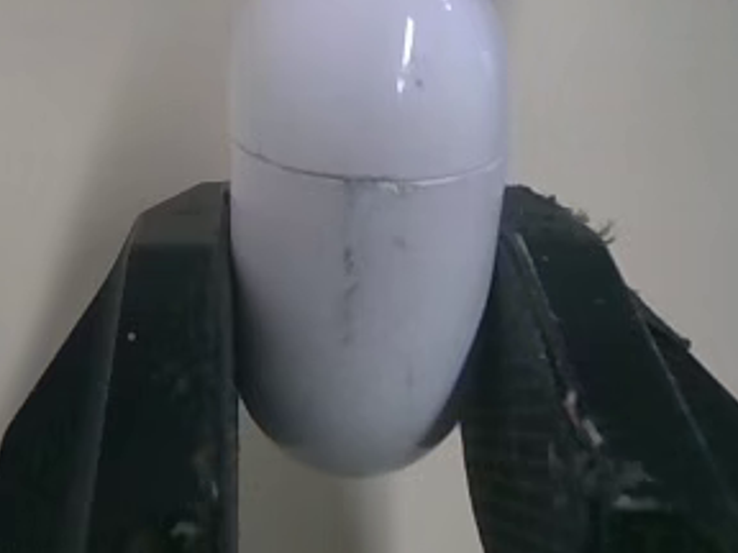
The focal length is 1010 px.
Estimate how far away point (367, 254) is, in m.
0.069
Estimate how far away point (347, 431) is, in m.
0.073
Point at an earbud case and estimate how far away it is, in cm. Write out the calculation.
Position in the image: (365, 213)
Edges: (231, 185), (503, 185)
Size in pixels = 503 - 231 = 272 px
Actual size ≈ 2.0 cm
Distance = focal length * actual size / size in pixels = 1010 * 2.0 / 272 = 7.4 cm
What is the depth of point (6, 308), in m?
0.130
